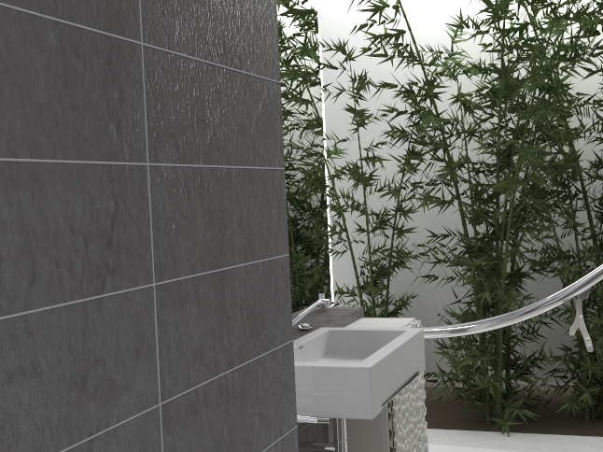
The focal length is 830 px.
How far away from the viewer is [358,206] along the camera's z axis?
5976 mm

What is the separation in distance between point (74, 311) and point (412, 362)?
2.08 m

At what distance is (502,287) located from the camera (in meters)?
5.18

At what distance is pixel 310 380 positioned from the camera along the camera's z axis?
240cm

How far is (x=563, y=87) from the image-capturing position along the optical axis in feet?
19.0

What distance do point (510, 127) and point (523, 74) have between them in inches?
26.0

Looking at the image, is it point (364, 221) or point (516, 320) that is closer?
point (516, 320)

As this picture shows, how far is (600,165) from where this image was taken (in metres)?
5.36

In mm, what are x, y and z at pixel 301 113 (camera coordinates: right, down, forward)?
(3, -451, 3311)

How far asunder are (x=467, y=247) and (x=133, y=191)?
4759 millimetres

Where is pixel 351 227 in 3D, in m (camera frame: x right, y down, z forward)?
(0.40, 0.01, 6.64)

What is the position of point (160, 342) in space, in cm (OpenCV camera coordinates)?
(-16, 13, 94)

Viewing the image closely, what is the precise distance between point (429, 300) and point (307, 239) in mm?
3298

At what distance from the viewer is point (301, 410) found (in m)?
2.41

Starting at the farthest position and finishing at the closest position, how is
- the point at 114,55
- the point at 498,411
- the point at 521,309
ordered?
the point at 498,411 → the point at 521,309 → the point at 114,55

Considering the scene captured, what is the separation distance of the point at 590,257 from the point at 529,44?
1.45m

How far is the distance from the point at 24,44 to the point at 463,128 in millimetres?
5128

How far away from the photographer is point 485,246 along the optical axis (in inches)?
210

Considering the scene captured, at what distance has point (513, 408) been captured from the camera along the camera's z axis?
199 inches

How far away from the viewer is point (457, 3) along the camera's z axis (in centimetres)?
623

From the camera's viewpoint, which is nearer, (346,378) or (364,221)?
(346,378)

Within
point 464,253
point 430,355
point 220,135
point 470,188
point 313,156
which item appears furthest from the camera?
point 430,355

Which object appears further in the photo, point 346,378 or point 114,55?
point 346,378
